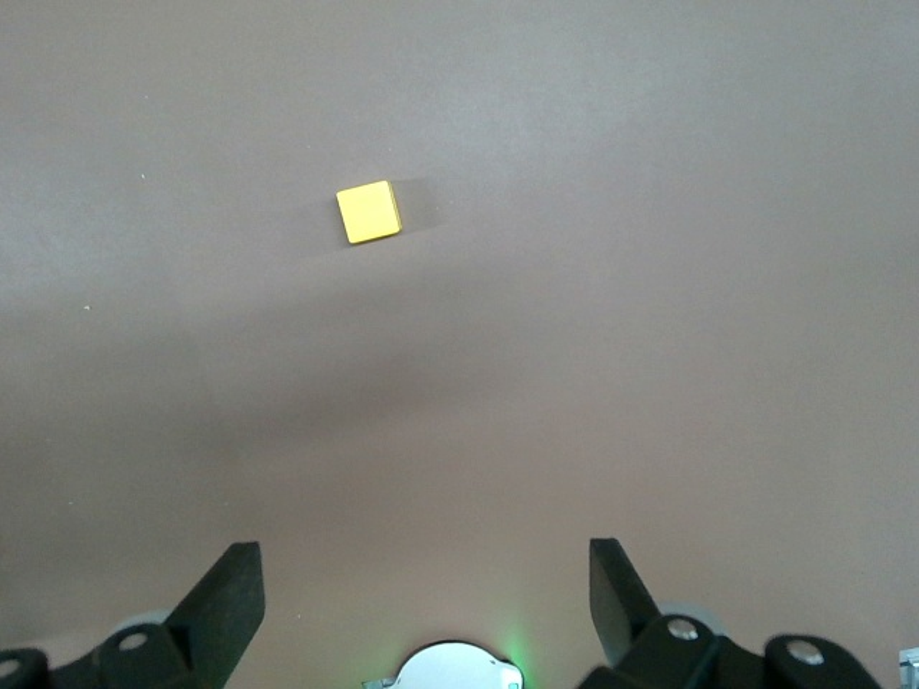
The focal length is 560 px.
- sensor-to-block near [368, 207] distance: 21.2 inches
- gripper lateral delta to the block near [368, 207]: 3.0 inches to the left
